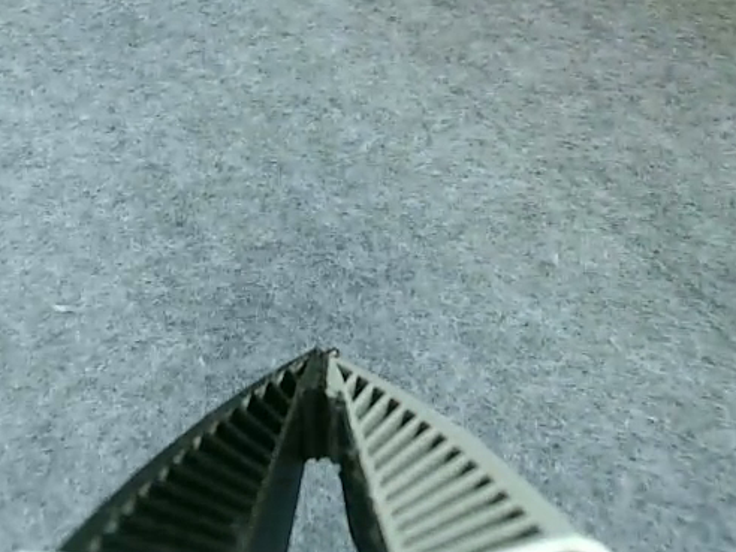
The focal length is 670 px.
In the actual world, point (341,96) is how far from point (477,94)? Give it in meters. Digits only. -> 0.058
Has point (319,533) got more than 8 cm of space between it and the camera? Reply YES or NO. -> YES
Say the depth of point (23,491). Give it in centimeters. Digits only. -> 19.0
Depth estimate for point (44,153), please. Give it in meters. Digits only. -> 0.263
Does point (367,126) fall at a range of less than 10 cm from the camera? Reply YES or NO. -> NO
